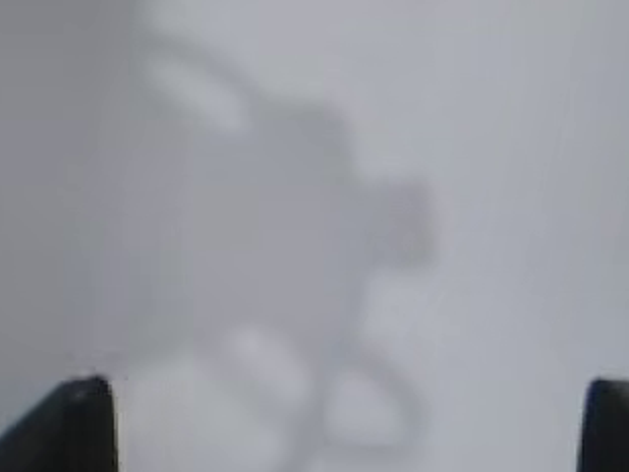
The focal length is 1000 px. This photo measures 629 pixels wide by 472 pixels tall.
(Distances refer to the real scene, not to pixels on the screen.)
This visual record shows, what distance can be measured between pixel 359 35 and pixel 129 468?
0.12 m

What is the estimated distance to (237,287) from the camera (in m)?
0.25

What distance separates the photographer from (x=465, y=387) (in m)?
0.25

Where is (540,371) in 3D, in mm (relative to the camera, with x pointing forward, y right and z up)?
(246, 55, -33)

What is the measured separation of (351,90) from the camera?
252 millimetres

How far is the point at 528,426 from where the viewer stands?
24.5 cm

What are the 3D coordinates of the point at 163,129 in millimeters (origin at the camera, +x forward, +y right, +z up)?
(251, -38, 27)

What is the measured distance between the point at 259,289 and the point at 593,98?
9.7cm

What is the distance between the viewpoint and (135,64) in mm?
252

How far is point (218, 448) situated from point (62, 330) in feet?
0.16

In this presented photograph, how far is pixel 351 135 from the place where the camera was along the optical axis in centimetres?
25.1

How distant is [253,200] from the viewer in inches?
9.82

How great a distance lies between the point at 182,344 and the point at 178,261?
20 mm

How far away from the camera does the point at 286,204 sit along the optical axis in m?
0.25

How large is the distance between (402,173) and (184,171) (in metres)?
0.06

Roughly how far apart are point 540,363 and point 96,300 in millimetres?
110

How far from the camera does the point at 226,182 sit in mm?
250

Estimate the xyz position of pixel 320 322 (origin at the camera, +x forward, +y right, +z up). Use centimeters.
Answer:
(24.7, 0.2, -2.1)
